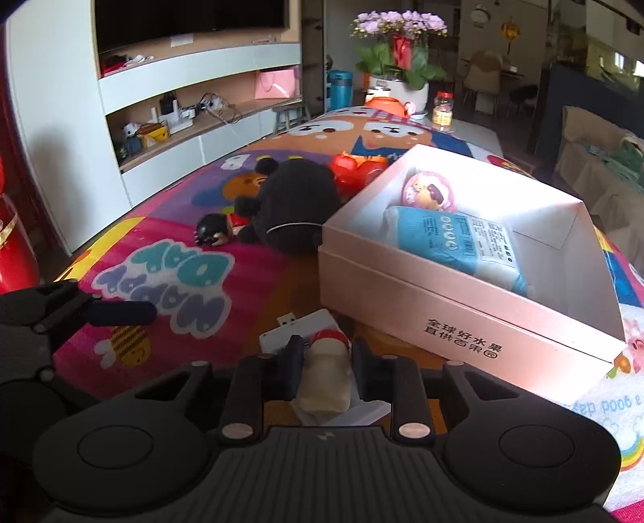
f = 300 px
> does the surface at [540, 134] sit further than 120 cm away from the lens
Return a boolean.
True
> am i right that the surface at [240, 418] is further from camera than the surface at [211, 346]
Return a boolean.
False
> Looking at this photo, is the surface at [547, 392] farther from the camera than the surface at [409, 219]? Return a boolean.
False
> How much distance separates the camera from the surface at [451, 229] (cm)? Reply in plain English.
The range from the camera to the surface at [451, 229] is 20.9 cm.
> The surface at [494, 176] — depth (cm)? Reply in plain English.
Measured from the camera, the surface at [494, 176] is 26.1 cm away.
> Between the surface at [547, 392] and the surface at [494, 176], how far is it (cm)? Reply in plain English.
distance from the surface at [494, 176] to the surface at [547, 392] is roughly 21.3 cm
